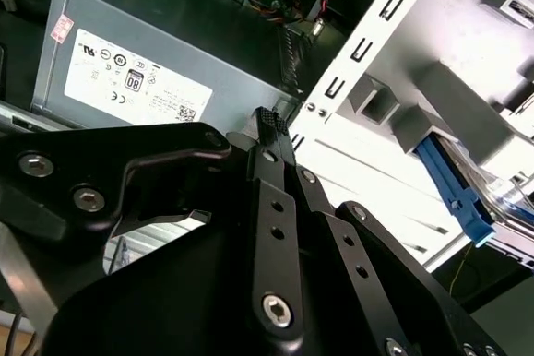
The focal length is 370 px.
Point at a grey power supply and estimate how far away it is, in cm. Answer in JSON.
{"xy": [147, 47], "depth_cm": 19.4}
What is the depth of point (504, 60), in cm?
33.4
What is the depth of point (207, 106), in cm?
21.0
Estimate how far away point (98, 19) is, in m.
0.187
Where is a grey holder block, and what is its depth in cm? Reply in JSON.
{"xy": [372, 100], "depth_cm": 35.4}
